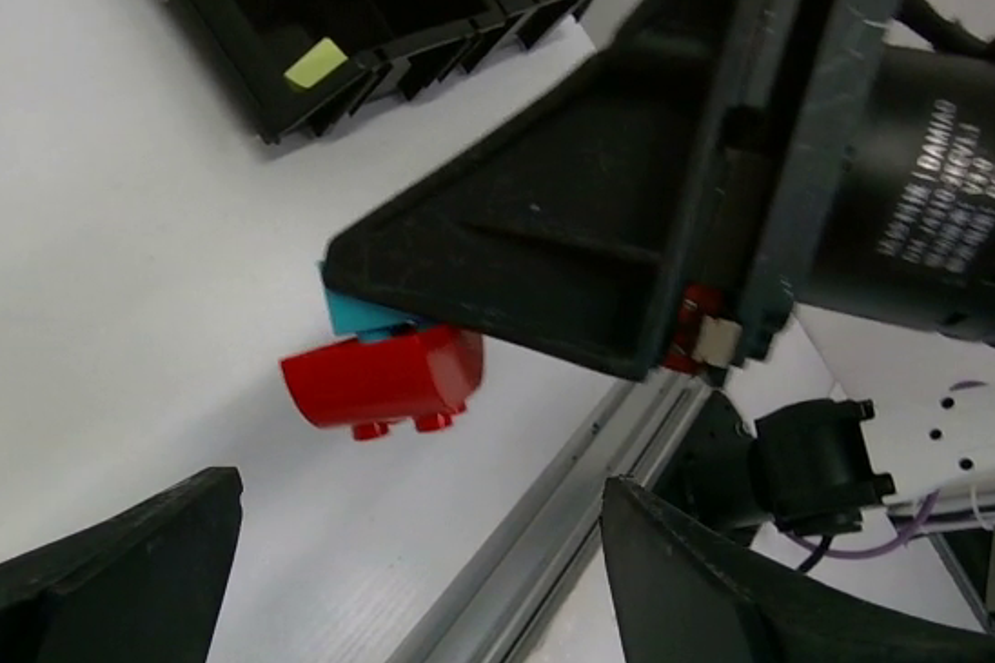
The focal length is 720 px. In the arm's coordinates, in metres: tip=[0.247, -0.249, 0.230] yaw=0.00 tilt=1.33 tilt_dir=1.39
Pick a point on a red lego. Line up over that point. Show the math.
Red lego: pixel (418, 376)
Where the gripper would land: (146, 599)
Error right in the picture ≈ -0.003 m
Error up in the picture ≈ 0.024 m
Picture right, in the arm's axes = (cos(yaw), sin(yaw)) = (cos(0.00), sin(0.00)) = (1.000, 0.000)
Picture up, in the arm's axes = (-sin(yaw), cos(yaw)) = (0.000, 1.000)
Move = error right * picture right + error up * picture up = -0.003 * (1.000, 0.000) + 0.024 * (0.000, 1.000) = (-0.003, 0.024) m
Goal = tip + move = (0.247, -0.249) + (-0.003, 0.024) = (0.244, -0.225) m
Distance to move = sqrt((-0.003)^2 + 0.024^2) = 0.024 m
Lined up before the move (within 0.02 m)? 0.024 >= 0.02, so no
